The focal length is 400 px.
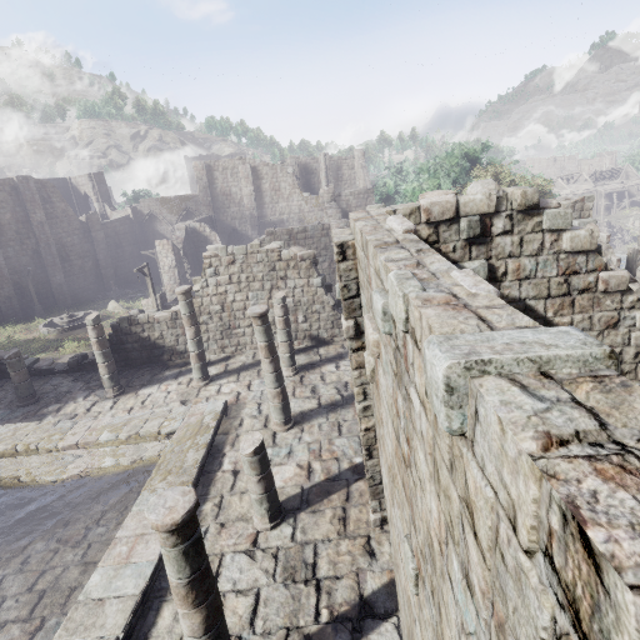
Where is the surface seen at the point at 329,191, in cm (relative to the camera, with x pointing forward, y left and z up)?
(4631, -123, 1528)

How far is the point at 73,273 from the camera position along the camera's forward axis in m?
42.0

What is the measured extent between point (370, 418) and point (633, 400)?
696 centimetres

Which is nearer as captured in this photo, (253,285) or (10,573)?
(10,573)

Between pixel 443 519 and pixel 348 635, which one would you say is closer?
pixel 443 519

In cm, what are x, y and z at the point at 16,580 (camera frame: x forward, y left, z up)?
(978, 655, -562)

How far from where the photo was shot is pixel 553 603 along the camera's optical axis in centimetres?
113

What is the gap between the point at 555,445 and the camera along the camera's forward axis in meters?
1.23

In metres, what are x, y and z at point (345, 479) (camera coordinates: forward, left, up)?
(10.67, -0.71, -4.07)

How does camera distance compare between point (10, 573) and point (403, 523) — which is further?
point (10, 573)

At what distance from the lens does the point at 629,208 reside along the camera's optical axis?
71901mm

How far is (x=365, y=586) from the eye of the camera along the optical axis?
812cm

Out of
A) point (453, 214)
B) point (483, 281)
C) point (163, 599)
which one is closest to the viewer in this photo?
point (483, 281)

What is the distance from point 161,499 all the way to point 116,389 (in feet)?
41.2

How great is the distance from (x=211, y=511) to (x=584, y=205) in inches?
692

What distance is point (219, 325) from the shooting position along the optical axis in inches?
724

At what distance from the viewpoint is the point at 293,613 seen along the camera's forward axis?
7.90 metres

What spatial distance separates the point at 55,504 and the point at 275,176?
4055 cm

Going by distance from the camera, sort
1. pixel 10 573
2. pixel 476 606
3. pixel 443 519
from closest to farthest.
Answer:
1. pixel 476 606
2. pixel 443 519
3. pixel 10 573

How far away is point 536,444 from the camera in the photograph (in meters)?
1.24

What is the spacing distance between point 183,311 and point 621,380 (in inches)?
597

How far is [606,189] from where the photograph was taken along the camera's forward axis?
233 ft

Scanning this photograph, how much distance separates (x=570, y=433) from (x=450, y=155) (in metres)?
51.0
